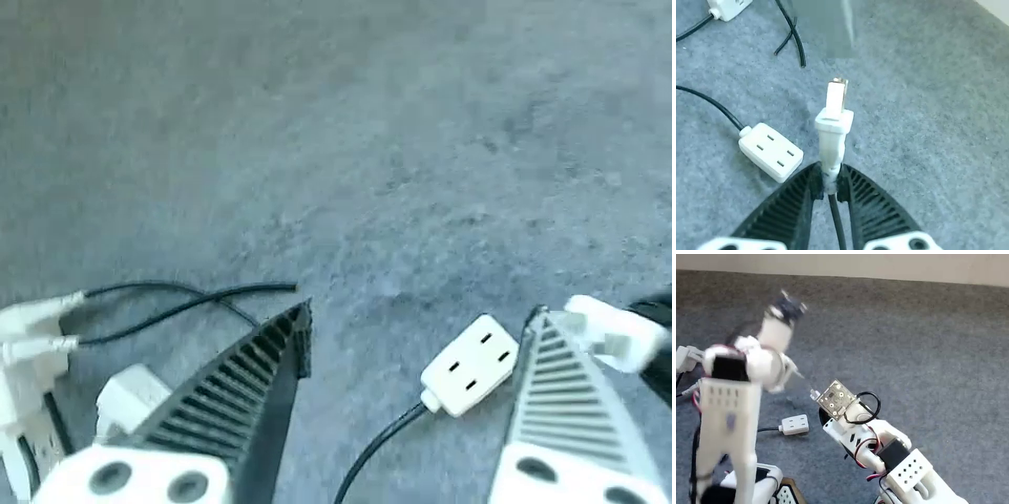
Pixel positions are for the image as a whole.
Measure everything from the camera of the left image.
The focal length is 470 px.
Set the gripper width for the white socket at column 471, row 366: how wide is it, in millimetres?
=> roughly 31 millimetres
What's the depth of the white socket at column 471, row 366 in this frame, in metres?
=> Around 0.239 metres.
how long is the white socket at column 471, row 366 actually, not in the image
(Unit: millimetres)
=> About 57 millimetres.
